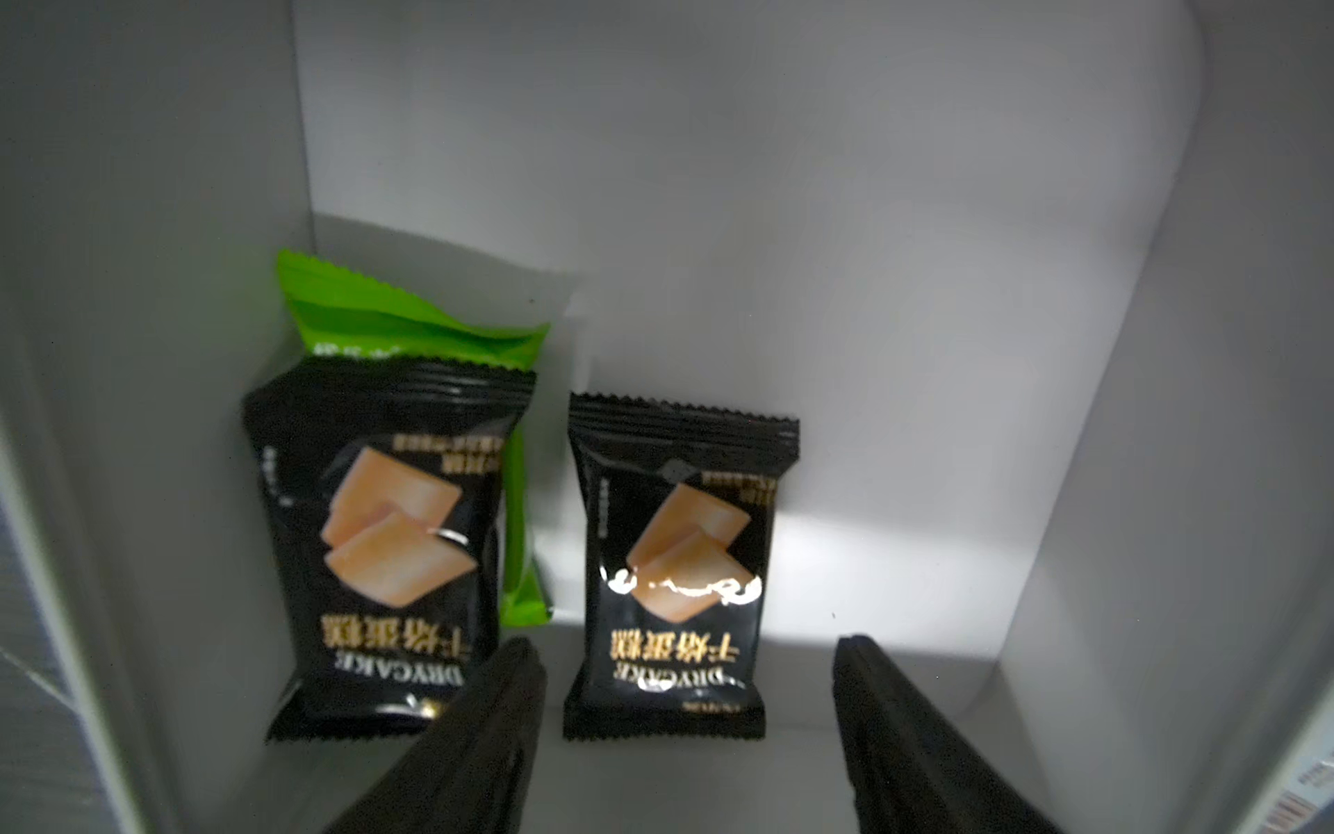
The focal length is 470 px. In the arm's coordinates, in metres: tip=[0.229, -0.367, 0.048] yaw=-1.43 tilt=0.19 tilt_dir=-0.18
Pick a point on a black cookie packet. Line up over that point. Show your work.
Black cookie packet: at (675, 570)
Going straight down, the gripper lands at: (667, 610)
Gap right in the picture ~ 0.002 m
Gap up in the picture ~ 0.010 m
Picture right, in the arm's axes = (cos(yaw), sin(yaw)) = (cos(-1.43), sin(-1.43)) = (0.140, -0.990)
Picture up, in the arm's axes = (-sin(yaw), cos(yaw)) = (0.990, 0.140)
Move = gap right * picture right + gap up * picture up = 0.002 * (0.140, -0.990) + 0.010 * (0.990, 0.140) = (0.010, -0.001) m
Target = tip + move = (0.229, -0.367) + (0.010, -0.001) = (0.239, -0.368) m
Distance to move = sqrt(0.010**2 + (-0.001)**2) = 0.010 m
Lined up before the move (within 0.02 m)? 0.010 < 0.02, so yes
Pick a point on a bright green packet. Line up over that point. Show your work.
Bright green packet: at (405, 317)
Going straight down, the gripper lands at: (667, 610)
Gap right in the picture ~ -0.052 m
Gap up in the picture ~ 0.065 m
Picture right, in the arm's axes = (cos(yaw), sin(yaw)) = (cos(-1.43), sin(-1.43)) = (0.140, -0.990)
Picture up, in the arm's axes = (-sin(yaw), cos(yaw)) = (0.990, 0.140)
Move = gap right * picture right + gap up * picture up = -0.052 * (0.140, -0.990) + 0.065 * (0.990, 0.140) = (0.057, 0.061) m
Target = tip + move = (0.229, -0.367) + (0.057, 0.061) = (0.286, -0.306) m
Distance to move = sqrt(0.057**2 + 0.061**2) = 0.083 m
Lined up before the move (within 0.02 m)? 0.083 >= 0.02, so no
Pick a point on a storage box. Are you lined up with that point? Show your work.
Storage box: at (902, 361)
Going straight down, the gripper lands at: (667, 610)
Gap right in the picture ~ 0.056 m
Gap up in the picture ~ 0.054 m
Picture right, in the arm's axes = (cos(yaw), sin(yaw)) = (cos(-1.43), sin(-1.43)) = (0.140, -0.990)
Picture up, in the arm's axes = (-sin(yaw), cos(yaw)) = (0.990, 0.140)
Move = gap right * picture right + gap up * picture up = 0.056 * (0.140, -0.990) + 0.054 * (0.990, 0.140) = (0.061, -0.048) m
Target = tip + move = (0.229, -0.367) + (0.061, -0.048) = (0.290, -0.415) m
Distance to move = sqrt(0.061**2 + (-0.048)**2) = 0.078 m
Lined up (within 0.02 m)? 0.078 >= 0.02, so no
